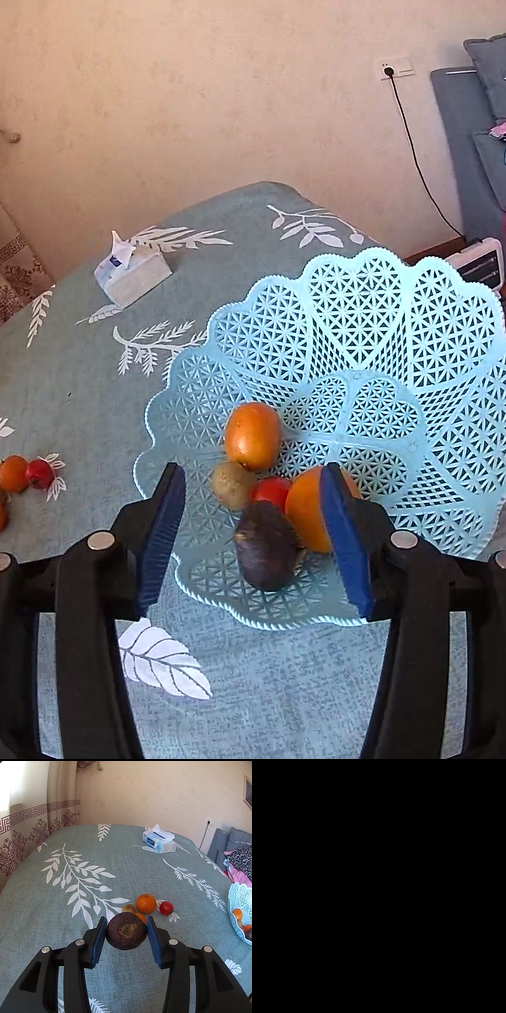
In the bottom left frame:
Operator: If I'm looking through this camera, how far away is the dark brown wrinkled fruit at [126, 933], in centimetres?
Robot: 10.1 centimetres
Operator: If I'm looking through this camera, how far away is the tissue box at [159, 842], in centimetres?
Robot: 40.9 centimetres
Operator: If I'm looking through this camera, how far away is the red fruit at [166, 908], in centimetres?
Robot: 21.9 centimetres
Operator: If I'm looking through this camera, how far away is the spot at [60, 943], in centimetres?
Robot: 15.6 centimetres
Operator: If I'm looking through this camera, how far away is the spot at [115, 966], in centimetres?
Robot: 14.6 centimetres
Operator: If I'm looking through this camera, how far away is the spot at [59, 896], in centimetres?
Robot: 22.9 centimetres
